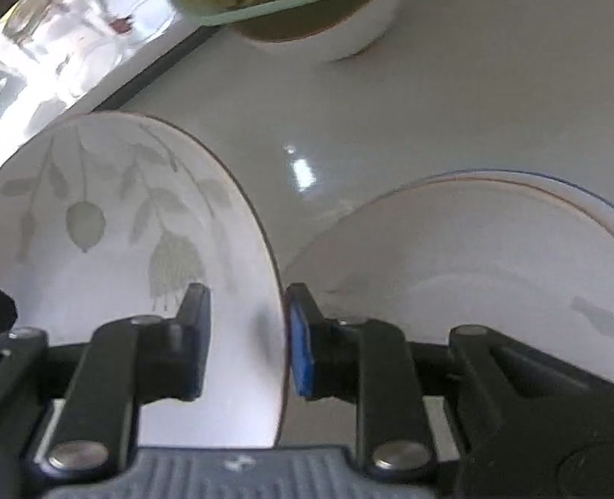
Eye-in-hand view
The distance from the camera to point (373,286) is 25 centimeters.
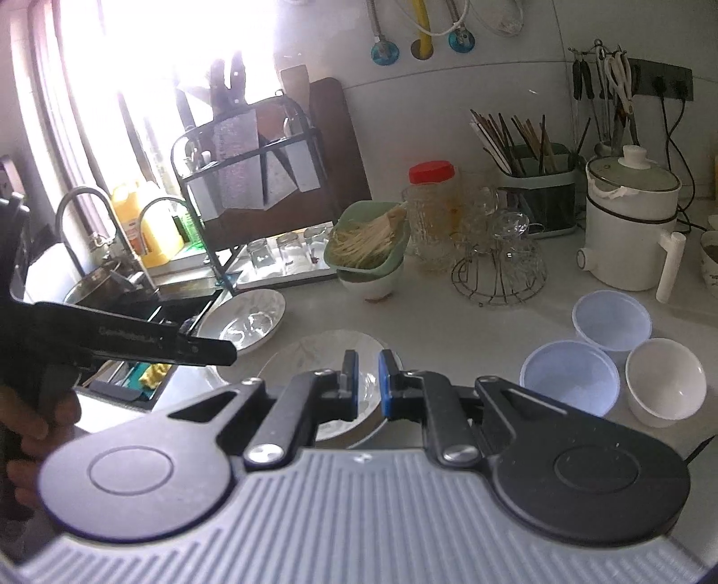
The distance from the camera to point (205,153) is 56 centimeters.
